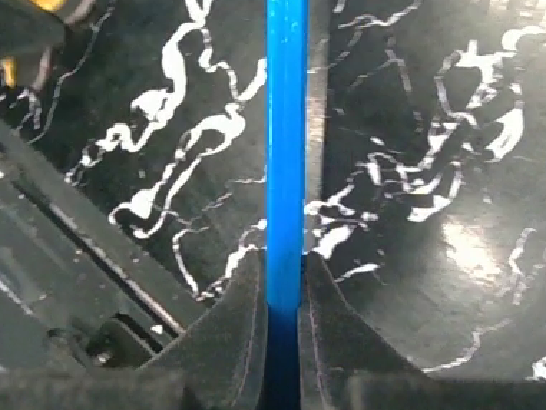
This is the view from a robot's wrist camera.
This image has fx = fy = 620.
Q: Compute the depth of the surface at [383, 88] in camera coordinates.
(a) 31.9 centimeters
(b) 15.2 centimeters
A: a
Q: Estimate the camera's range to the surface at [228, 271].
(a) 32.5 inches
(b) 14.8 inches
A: b
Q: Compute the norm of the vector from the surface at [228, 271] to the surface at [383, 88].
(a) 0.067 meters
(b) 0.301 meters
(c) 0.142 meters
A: c
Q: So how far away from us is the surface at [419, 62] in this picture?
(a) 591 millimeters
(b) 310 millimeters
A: b
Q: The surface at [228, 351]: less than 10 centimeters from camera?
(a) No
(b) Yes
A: b
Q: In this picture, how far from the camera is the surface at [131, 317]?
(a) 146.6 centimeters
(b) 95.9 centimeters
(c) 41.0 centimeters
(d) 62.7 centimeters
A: c
